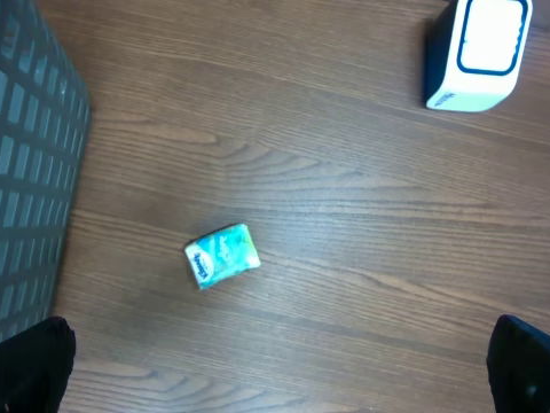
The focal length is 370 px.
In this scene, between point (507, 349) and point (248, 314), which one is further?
point (248, 314)

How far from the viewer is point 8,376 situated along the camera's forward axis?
0.07 m

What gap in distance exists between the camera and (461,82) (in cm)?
42.6

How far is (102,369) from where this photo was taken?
422 millimetres

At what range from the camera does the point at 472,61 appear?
42.2 cm

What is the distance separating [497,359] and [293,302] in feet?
1.21

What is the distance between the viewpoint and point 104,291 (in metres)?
0.43

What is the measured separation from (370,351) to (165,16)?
0.48 metres

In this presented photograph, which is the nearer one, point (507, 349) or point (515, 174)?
point (507, 349)

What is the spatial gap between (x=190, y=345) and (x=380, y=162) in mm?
322

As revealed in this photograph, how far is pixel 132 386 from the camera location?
1.393 feet

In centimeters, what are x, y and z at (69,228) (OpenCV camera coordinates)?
(-23.9, 2.6, 42.6)

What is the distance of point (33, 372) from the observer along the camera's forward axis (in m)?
0.07

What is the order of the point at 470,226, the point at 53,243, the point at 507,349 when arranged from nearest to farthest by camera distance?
the point at 507,349, the point at 53,243, the point at 470,226

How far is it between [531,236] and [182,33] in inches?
20.37

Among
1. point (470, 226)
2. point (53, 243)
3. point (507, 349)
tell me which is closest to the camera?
point (507, 349)

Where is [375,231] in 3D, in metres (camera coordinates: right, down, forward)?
(0.125, 0.031, 0.466)

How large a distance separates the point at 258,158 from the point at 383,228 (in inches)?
7.02

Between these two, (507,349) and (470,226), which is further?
(470,226)

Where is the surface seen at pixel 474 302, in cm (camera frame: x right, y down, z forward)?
(25.5, 12.2, 47.5)

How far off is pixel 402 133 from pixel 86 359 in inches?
18.47

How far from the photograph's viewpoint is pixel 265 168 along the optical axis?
0.46 m

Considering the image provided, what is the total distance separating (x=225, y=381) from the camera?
43.6cm
